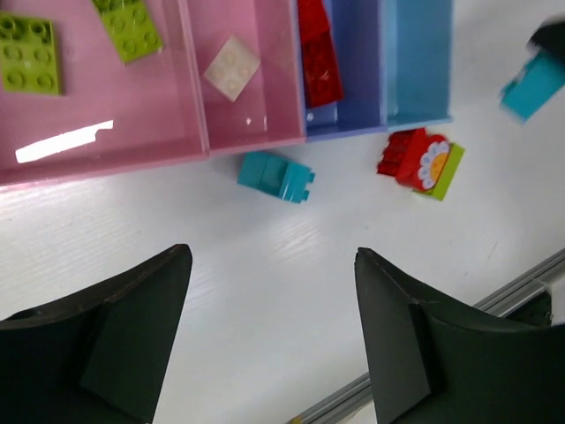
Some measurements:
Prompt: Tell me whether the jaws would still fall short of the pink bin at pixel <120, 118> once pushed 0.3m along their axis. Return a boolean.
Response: False

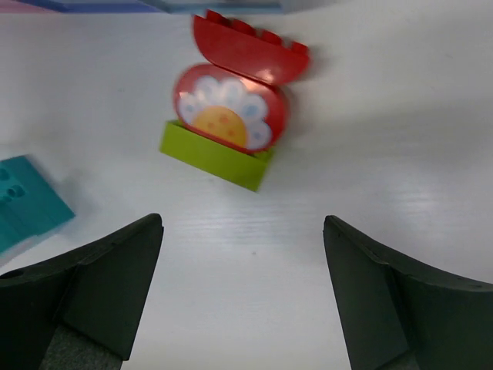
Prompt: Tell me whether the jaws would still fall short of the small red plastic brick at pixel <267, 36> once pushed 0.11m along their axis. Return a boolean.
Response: False

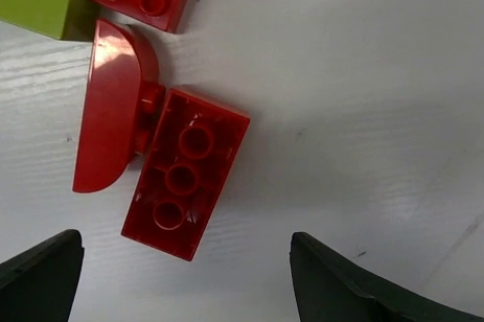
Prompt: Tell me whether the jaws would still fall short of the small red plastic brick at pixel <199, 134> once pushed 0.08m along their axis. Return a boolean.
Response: False

